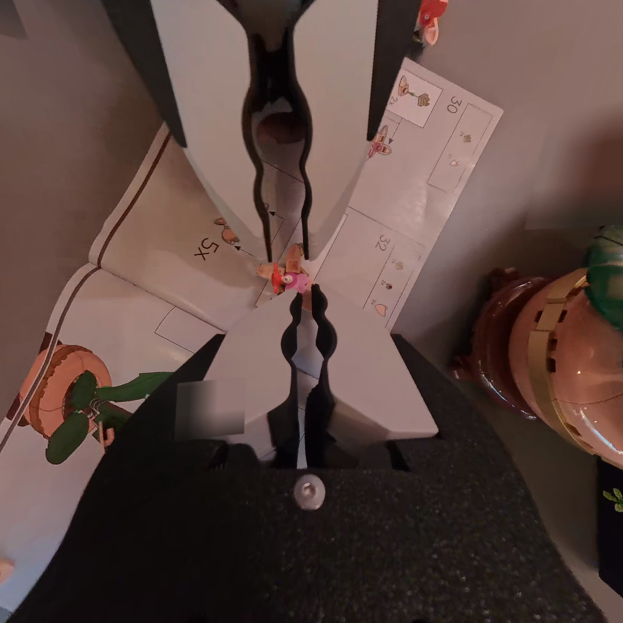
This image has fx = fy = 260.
What's the depth to the flower @ 296,281? A rough figure will do. Estimated at 0.15 m.
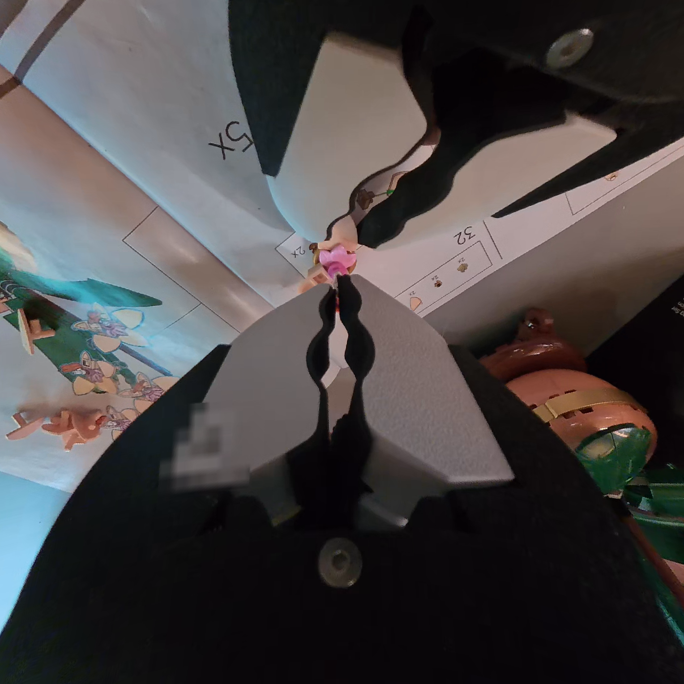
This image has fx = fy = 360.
What's the depth to the tan petal @ 343,237? A rough figure will do. Estimated at 0.15 m.
